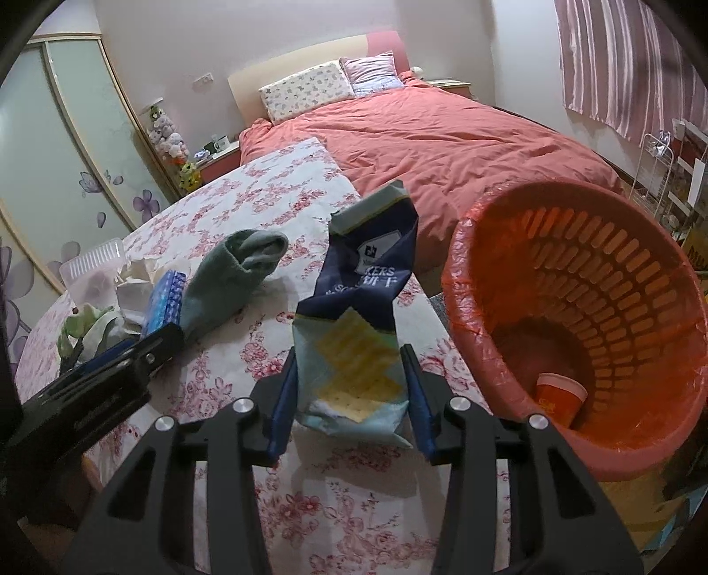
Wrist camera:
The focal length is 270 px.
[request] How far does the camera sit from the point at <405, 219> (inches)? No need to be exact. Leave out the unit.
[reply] 4
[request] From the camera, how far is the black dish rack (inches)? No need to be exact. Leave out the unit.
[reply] black dish rack not found
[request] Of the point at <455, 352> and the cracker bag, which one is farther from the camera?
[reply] point at <455, 352>
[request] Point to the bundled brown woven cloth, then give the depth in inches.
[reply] bundled brown woven cloth not found
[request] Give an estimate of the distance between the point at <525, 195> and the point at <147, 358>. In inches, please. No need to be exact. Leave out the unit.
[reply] 13
